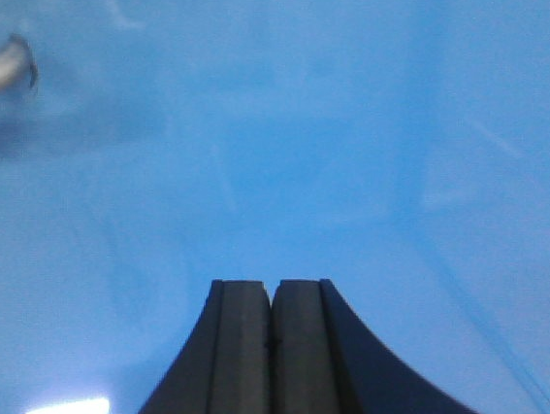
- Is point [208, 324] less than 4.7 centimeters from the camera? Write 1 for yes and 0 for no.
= 0
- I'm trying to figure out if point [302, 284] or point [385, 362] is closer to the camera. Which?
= point [385, 362]
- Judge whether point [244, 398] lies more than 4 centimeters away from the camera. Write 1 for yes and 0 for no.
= 1
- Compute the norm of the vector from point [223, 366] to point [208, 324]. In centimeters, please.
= 1.2
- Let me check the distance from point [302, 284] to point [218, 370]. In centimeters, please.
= 3.0
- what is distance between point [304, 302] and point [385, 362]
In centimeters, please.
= 2.3
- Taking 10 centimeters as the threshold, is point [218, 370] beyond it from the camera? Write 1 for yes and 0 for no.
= 0
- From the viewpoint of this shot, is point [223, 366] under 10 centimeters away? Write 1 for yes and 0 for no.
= 1
